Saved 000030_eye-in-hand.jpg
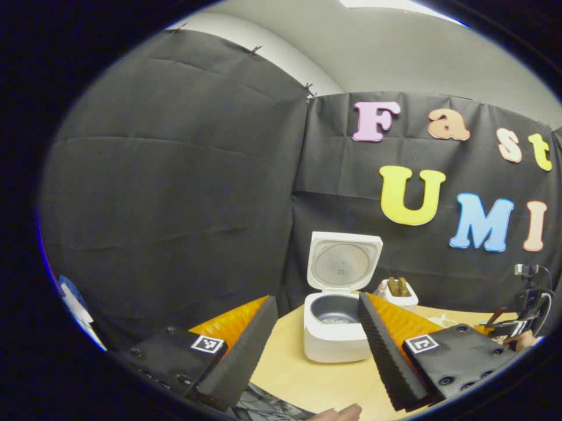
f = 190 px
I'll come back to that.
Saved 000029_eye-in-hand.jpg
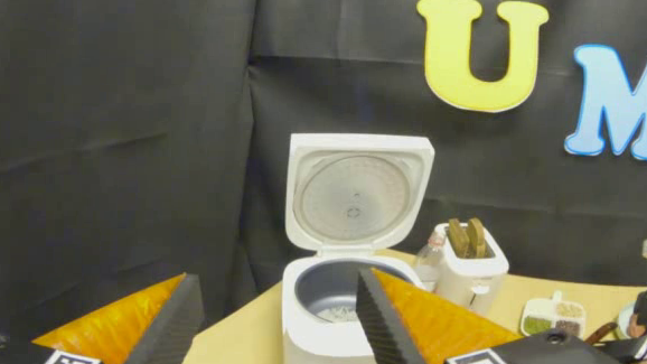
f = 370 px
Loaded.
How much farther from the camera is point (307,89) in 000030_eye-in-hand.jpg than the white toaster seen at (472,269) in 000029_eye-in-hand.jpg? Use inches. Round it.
23 inches
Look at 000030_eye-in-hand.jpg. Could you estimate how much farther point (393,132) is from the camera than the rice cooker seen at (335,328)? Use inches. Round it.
approximately 20 inches
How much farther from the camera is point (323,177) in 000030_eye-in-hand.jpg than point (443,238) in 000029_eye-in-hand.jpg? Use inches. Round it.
19 inches
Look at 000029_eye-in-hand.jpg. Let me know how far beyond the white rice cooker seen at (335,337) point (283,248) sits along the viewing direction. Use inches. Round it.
approximately 35 inches
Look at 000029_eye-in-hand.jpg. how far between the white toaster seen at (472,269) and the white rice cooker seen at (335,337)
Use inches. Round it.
approximately 15 inches
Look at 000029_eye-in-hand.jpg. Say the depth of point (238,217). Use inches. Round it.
approximately 52 inches
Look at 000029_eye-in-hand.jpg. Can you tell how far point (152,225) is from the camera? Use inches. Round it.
approximately 38 inches
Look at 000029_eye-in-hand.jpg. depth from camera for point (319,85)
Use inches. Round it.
approximately 45 inches
